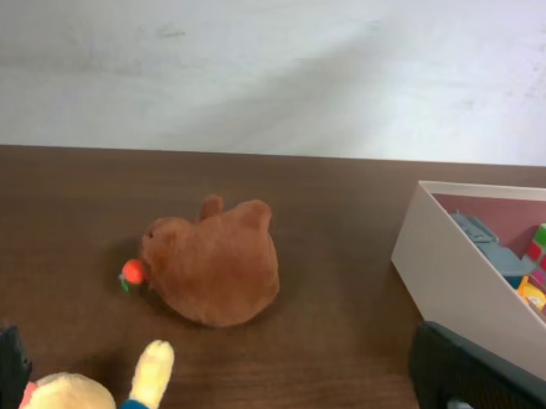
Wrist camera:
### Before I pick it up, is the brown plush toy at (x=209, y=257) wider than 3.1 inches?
Yep.

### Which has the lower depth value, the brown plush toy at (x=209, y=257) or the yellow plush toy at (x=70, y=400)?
The yellow plush toy.

